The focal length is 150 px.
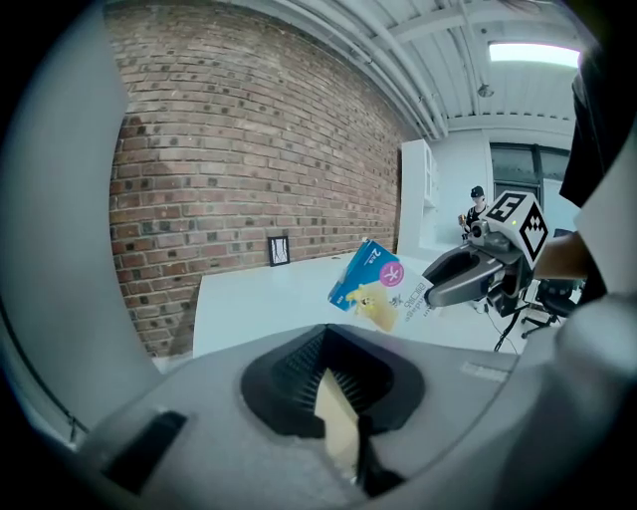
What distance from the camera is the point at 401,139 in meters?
1.485

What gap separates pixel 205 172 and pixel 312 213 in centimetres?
59.2

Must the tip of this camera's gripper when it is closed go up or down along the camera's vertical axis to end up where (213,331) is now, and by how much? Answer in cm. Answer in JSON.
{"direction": "down", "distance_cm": 12.6}

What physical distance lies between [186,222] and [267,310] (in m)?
0.513

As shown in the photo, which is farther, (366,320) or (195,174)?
(195,174)

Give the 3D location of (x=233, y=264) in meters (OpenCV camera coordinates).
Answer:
(-0.424, 0.057, 0.654)

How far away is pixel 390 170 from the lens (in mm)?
1394

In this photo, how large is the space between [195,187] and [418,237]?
1803mm

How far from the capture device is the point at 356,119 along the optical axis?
965 mm

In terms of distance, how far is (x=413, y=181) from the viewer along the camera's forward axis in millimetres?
1361

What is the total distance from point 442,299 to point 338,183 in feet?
3.246

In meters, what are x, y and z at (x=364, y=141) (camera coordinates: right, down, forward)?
(0.356, -0.932, 1.072)

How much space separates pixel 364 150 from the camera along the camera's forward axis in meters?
1.089

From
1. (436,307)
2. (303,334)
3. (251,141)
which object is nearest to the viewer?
(303,334)

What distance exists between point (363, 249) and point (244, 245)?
2.183 ft

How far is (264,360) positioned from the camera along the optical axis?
0.060 meters

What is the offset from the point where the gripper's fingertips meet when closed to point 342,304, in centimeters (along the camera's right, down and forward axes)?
(1.6, 0.7, 5.8)

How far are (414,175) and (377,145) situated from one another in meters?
0.514

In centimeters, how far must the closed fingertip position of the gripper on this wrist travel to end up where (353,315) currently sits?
6.9

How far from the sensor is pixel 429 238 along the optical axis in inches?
74.36

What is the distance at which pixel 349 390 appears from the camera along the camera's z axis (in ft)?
0.253

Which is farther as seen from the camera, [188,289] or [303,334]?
[188,289]

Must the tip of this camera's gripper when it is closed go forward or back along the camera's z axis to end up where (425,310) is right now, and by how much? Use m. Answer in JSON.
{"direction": "forward", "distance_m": 0.055}

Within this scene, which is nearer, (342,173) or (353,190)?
(342,173)

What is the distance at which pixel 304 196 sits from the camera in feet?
2.731

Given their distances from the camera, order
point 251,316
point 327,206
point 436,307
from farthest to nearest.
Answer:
point 327,206
point 251,316
point 436,307

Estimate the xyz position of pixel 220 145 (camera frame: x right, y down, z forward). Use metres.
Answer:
(-0.449, -0.472, 0.505)
